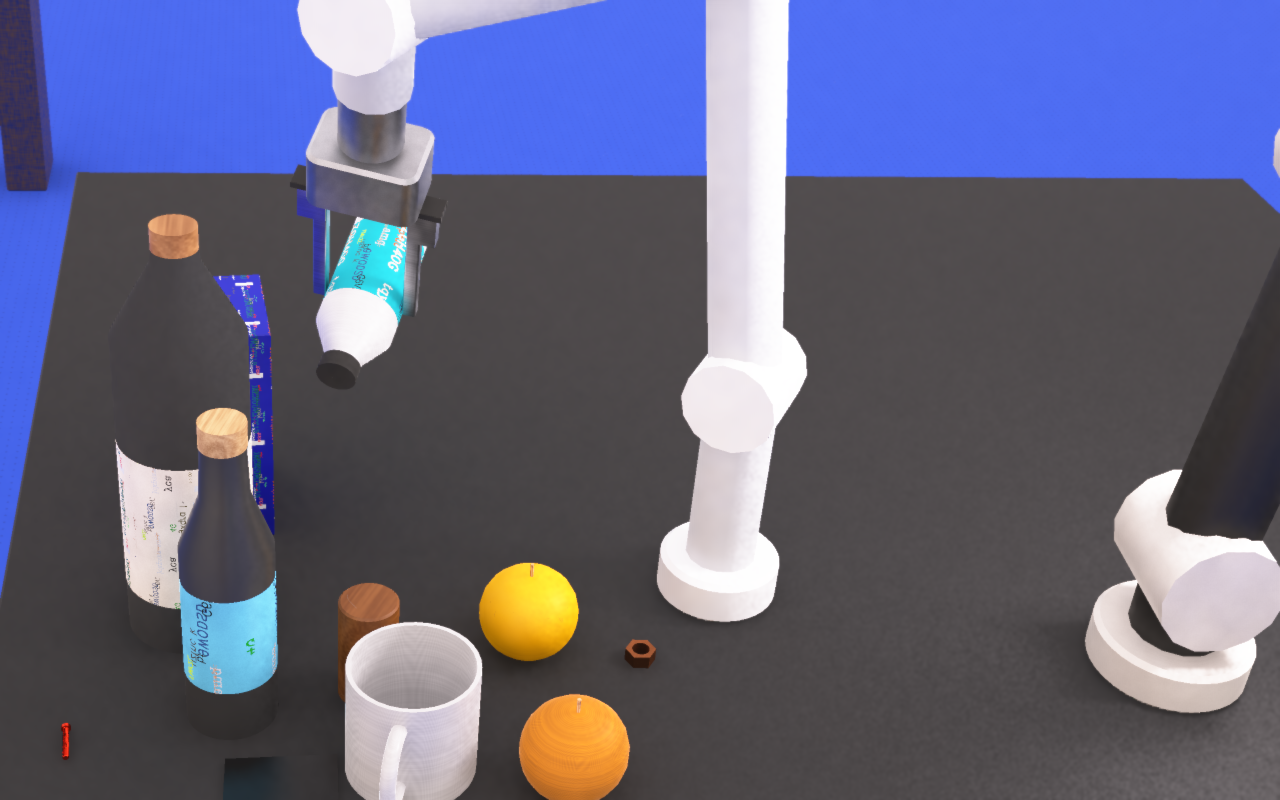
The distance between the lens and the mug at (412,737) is one hundred nine centimetres.
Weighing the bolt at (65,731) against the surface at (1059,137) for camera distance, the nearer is the bolt at (65,731).
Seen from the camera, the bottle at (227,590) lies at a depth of one hundred nine centimetres.
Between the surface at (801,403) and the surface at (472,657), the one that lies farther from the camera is the surface at (801,403).
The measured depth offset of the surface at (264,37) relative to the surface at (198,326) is three hundred forty-four centimetres.
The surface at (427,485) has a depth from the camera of one hundred forty-two centimetres.
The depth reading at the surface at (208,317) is one hundred eleven centimetres.
